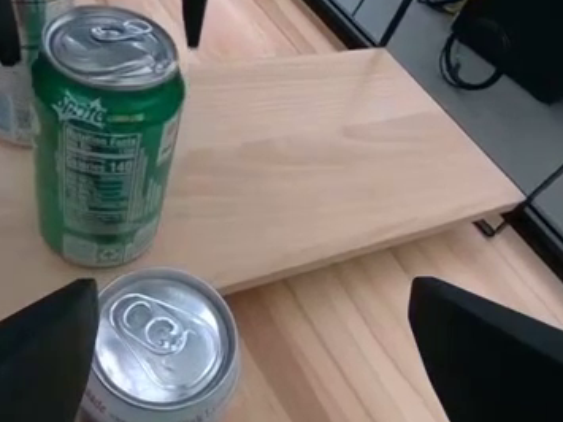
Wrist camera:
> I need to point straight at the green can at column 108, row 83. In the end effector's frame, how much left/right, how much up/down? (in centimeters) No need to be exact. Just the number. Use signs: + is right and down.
(-5, -3)
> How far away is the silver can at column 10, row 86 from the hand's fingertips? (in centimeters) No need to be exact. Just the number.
24
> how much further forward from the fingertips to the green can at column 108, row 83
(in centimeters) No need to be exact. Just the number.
10
